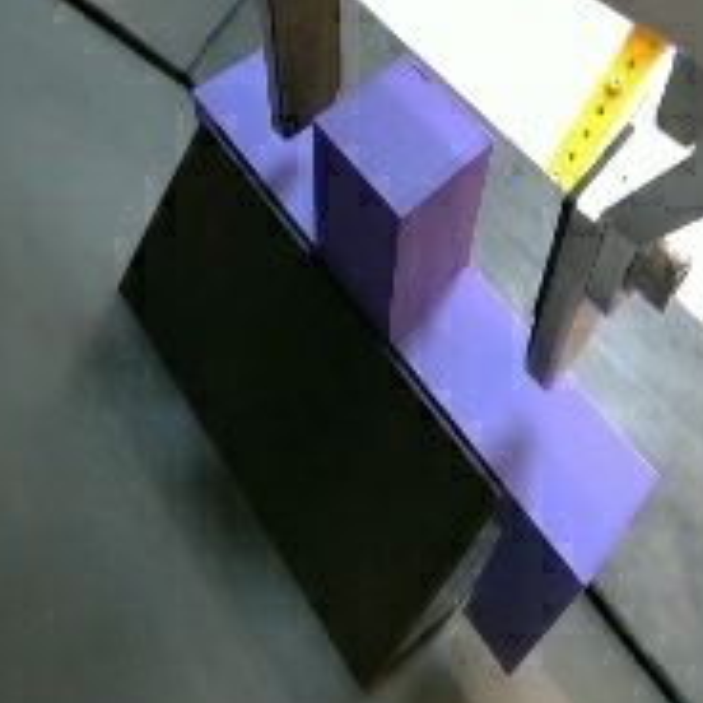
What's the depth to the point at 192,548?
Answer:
13.5cm
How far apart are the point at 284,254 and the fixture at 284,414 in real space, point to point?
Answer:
3.2cm
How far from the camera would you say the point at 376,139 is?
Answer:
13.5cm
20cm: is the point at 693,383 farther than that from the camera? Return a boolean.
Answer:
True
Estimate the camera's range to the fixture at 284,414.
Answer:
15.9cm
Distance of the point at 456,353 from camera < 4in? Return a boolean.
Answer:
False
